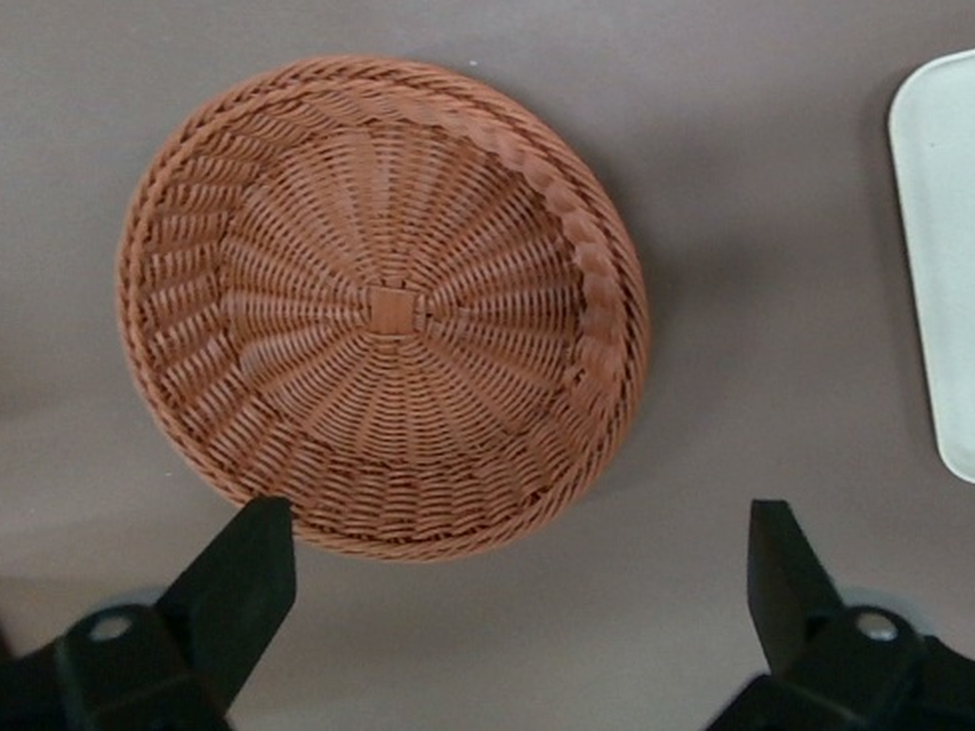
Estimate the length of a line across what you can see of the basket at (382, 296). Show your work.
Physical size ≈ 28.7 cm
Opposite edges: (144, 180), (624, 434)
Apparent size = √((624 - 144)² + (434 - 180)²) = 543 px
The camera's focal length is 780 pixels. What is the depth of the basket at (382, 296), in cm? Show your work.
Depth = focal length × physical size / apparent size = 780 × 28.7 / 543 = 41.2 cm
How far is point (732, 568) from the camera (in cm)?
51.7
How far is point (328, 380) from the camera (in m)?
0.474
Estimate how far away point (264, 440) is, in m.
0.474
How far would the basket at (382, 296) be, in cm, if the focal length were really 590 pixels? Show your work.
Depth = focal length × physical size / apparent size = 590 × 28.7 / 543 = 31.2 cm
